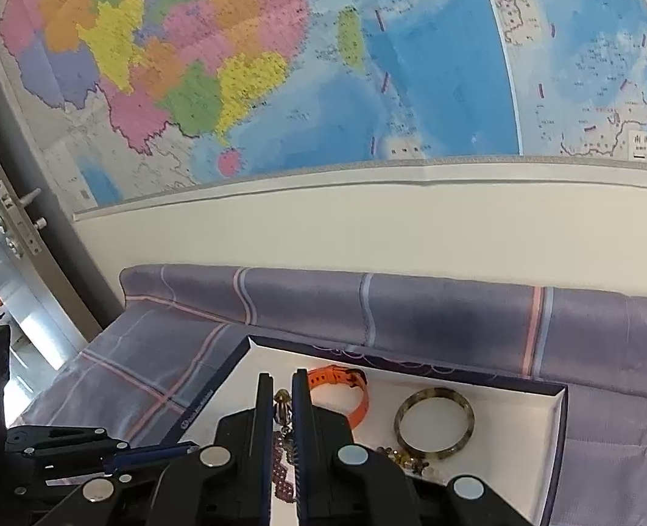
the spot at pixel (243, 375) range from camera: 34.9 cm.
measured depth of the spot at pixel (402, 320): 35.0 cm.
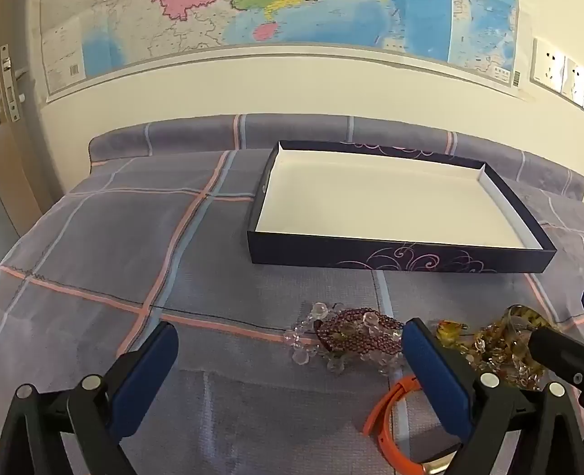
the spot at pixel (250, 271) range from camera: 20.9 cm.
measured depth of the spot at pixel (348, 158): 33.9 cm.
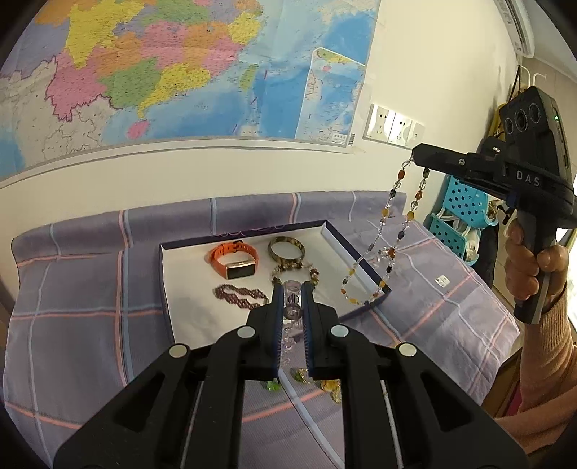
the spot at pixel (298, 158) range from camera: 42.4 cm.
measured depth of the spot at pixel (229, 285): 28.2 cm.
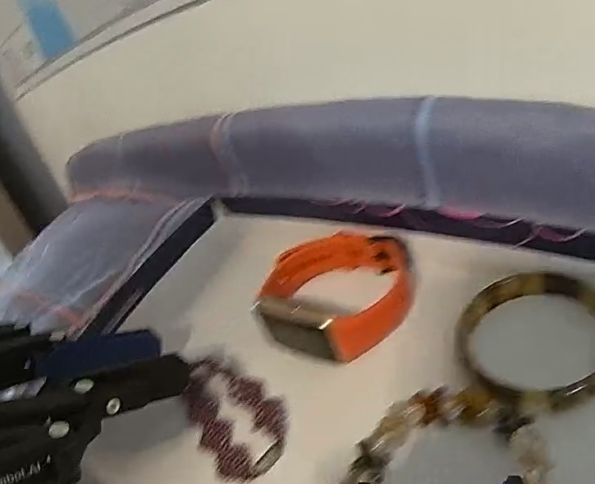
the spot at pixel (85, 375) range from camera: 17.3 cm.
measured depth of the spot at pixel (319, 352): 19.6 cm.
